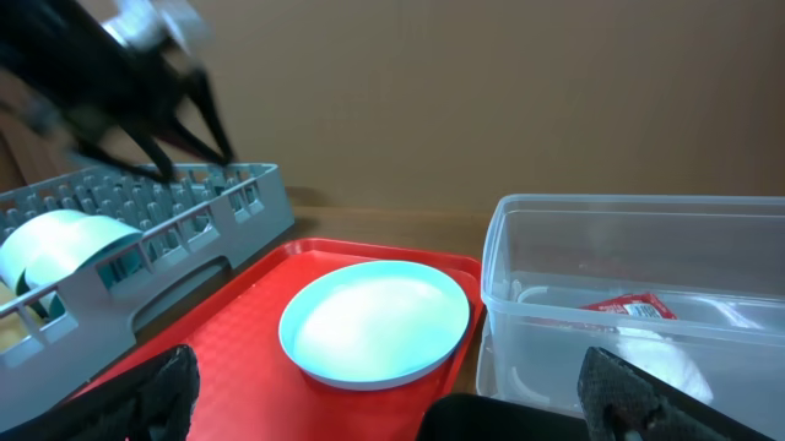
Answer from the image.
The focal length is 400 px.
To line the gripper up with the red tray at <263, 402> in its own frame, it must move 8 inches down.
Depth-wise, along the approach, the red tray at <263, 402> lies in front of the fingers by 6 inches.
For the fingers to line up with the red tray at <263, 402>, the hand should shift 4 inches to the left.
